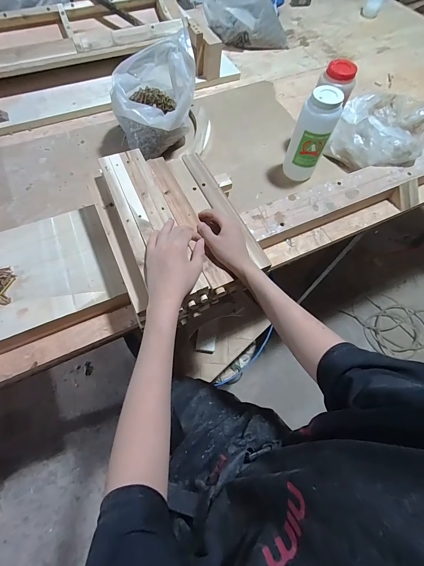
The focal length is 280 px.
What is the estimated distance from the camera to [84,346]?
1.734ft

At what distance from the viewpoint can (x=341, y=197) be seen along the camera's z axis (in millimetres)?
667

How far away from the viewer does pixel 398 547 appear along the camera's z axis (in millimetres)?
177

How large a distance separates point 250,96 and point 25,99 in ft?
2.253

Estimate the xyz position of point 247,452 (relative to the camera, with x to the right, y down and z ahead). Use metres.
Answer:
(0.046, 0.228, 0.408)

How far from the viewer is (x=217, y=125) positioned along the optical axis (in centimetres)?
78.2

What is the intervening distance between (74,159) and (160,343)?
2.100 ft

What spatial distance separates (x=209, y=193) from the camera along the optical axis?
0.570 m

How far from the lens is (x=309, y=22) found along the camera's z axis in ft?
3.703

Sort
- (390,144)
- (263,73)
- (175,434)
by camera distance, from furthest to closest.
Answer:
(263,73) > (390,144) > (175,434)

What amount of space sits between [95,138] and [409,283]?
5.470 ft

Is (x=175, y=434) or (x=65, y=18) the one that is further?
(x=65, y=18)

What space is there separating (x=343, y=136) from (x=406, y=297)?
1.129m

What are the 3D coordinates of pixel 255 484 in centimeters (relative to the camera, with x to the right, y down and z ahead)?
(4.4, 20.7, 31.4)

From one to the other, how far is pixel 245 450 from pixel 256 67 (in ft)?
3.778

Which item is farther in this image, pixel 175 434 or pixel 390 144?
pixel 390 144

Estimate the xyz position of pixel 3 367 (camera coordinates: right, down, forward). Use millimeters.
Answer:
(-375, 149, 499)

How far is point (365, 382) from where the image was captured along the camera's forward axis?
312 millimetres

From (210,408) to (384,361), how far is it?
0.352 metres

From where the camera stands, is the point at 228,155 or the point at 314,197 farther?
the point at 228,155

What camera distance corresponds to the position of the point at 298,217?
636 mm

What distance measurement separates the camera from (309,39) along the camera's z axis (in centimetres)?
106.1

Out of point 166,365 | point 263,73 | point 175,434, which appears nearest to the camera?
point 166,365
